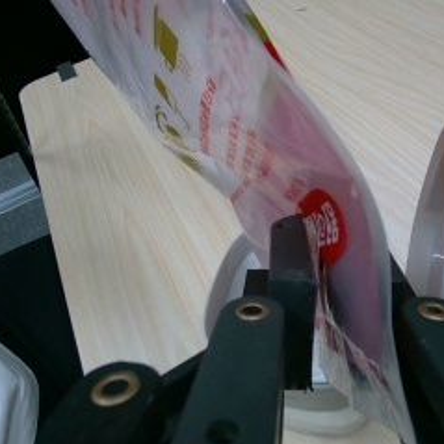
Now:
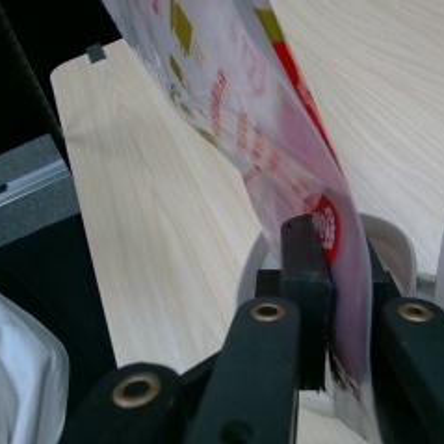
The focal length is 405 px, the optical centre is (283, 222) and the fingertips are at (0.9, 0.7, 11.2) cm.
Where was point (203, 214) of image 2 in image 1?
[176, 231]
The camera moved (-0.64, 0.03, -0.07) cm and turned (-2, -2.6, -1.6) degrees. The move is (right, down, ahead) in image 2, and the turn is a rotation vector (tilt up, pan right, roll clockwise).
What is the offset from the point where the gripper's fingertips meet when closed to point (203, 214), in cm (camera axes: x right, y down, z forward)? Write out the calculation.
Match in image 1: (176, 231)
Lens distortion: small
Corrected for the turn = (176, 231) rotated by (2, 2.6, 1.6) degrees = (195, 214)
Shift in x = 195 - 203 = -8 px, too small to triangulate
Depth ≈ 34.5 cm
Right of the camera = (x - centre x) · depth / focal length = (203 - 283) · 34.5 / 405 = -6.8 cm
Down from the camera = (y - centre y) · depth / focal length = (214 - 222) · 34.5 / 405 = -0.7 cm
Offset = (right, down, depth) - fingertips = (-6.8, -0.7, 34.5) - (0.9, 0.7, 11.2) = (-7.7, -1.4, 23.3) cm
Would closing now pinch that exact spot? no
